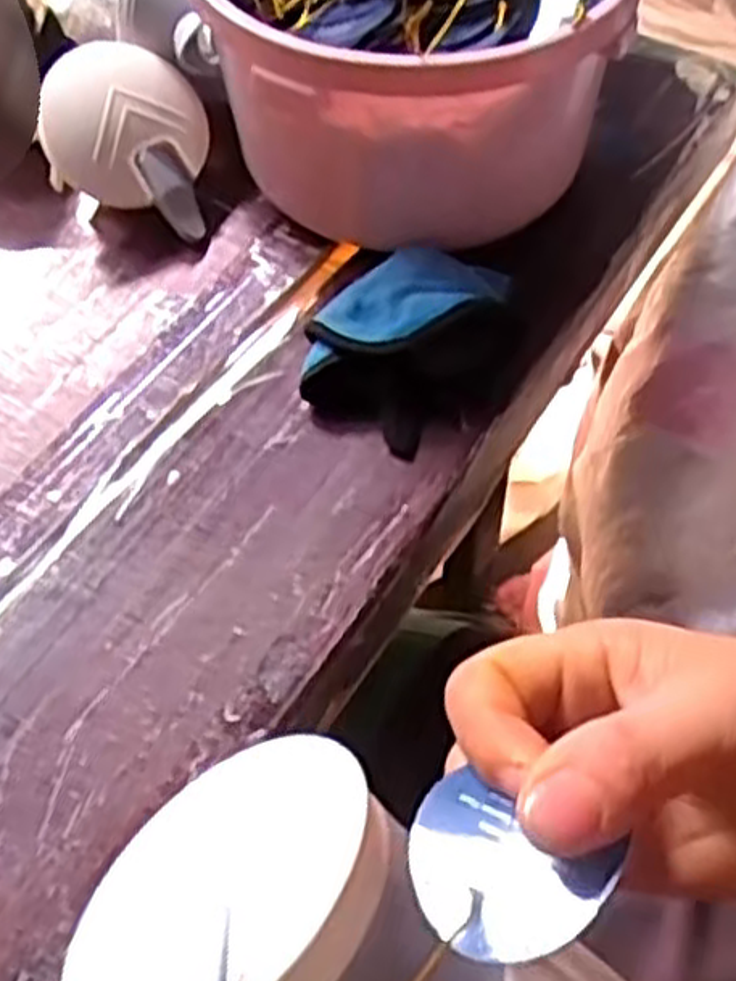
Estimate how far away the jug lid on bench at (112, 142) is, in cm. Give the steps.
Endpoints: (65, 53), (201, 240)
Actual size ≈ 12.5 cm
Size in the image = sqrt((201 - 65)^2 + (240 - 53)^2) = 231 px
Focal length ≈ 1040 px
Depth = focal length * actual size / size in the image = 1040 * 12.5 / 231 = 56.3 cm
